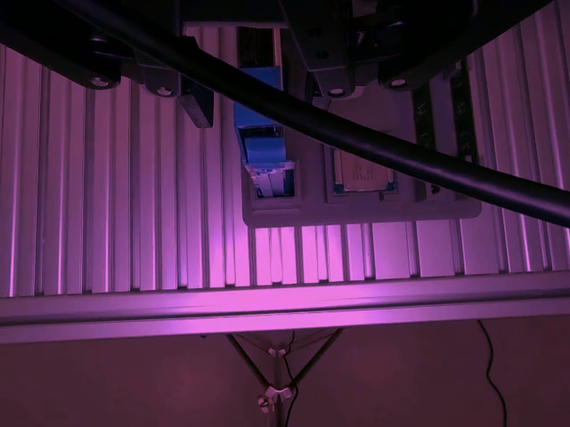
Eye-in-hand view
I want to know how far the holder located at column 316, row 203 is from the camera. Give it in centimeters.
Around 30 cm.
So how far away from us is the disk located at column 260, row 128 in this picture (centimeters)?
Around 15 cm.
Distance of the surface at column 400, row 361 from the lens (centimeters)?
Around 110 cm.
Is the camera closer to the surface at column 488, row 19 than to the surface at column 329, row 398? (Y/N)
Y.
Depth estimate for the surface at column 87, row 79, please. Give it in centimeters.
Around 10 cm.
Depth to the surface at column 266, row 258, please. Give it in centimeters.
Around 30 cm.
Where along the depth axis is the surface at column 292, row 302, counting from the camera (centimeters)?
Around 30 cm.
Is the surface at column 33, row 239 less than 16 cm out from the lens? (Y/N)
N.
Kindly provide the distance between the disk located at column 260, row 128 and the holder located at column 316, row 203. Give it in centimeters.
Around 16 cm.
